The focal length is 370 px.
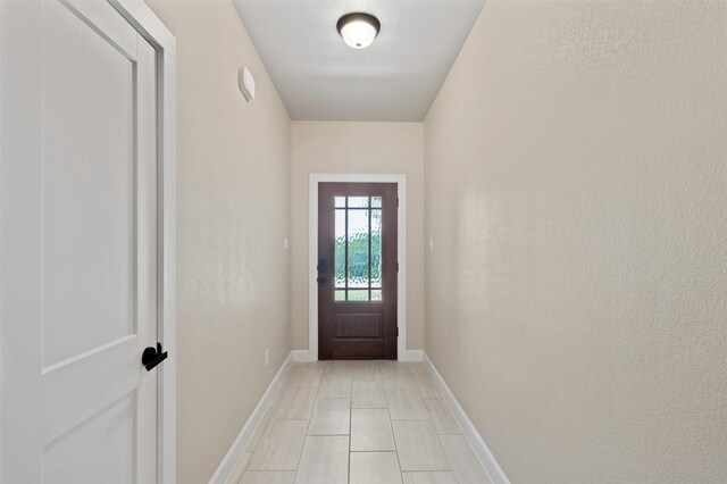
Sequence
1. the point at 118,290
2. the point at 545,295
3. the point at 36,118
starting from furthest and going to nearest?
the point at 545,295 → the point at 118,290 → the point at 36,118

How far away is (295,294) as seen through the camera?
4039 mm

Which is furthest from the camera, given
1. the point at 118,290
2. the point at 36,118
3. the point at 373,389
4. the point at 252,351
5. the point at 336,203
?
the point at 336,203

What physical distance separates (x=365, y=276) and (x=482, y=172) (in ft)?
7.05

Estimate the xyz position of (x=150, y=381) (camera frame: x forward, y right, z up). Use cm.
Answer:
(127, -73, -48)

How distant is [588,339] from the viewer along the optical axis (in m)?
1.18

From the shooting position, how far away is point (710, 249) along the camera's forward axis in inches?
31.2

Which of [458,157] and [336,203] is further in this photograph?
[336,203]

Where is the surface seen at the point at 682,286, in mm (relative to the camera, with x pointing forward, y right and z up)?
(855, 734, -103)

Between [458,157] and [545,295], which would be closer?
[545,295]

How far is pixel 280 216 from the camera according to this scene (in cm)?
344

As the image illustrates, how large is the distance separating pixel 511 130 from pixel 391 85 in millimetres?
1697

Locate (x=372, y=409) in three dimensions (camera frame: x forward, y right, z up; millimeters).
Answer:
(2834, 65, -1280)

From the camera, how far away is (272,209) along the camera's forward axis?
3.12 metres

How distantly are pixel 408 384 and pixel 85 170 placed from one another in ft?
9.97

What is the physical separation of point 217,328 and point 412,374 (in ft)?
7.60

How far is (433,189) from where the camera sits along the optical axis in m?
3.55

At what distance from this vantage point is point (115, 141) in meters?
1.10

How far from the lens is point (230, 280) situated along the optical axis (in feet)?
6.76

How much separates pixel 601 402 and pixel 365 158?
3314mm

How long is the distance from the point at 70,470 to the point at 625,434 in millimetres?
1458

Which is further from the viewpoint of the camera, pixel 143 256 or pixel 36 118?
pixel 143 256

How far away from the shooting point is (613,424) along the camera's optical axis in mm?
1070
